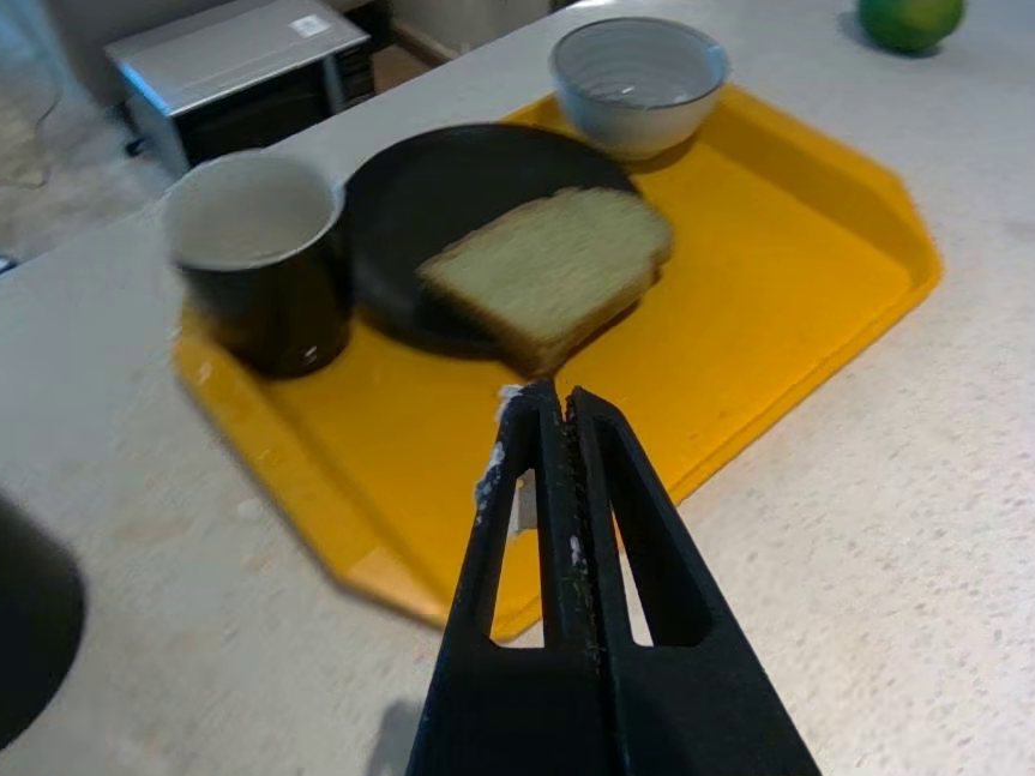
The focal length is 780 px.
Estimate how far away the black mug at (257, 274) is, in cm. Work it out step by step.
Physical span ~ 11.8 cm
Edge pixels: (247, 152), (267, 374)
Apparent span = sqrt((267 - 247)**2 + (374 - 152)**2) = 223 px
Depth = focal length * physical span / apparent span = 780 * 11.8 / 223 = 41.3 cm
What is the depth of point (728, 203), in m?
0.535
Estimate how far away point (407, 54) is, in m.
2.411
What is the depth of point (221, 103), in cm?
174.5
